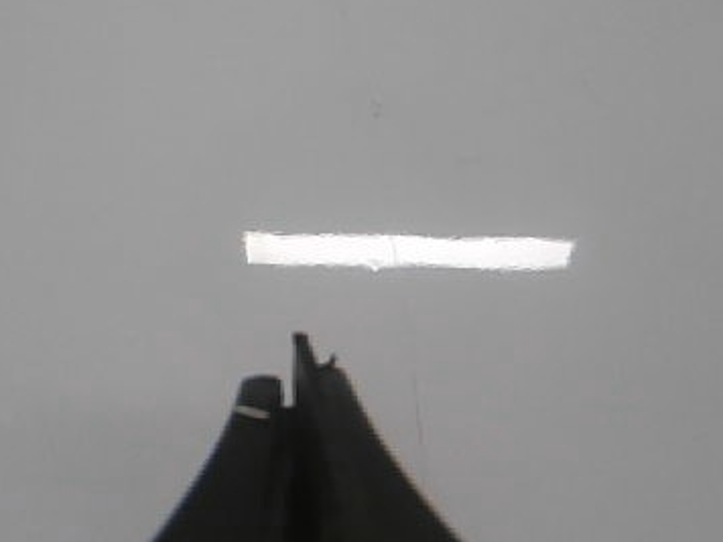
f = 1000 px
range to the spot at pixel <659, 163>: 378 mm.
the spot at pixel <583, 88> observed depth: 378 mm.
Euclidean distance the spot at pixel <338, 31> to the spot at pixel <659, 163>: 128 mm.
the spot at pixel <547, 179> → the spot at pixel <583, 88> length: 37 mm.
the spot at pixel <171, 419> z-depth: 365 mm.
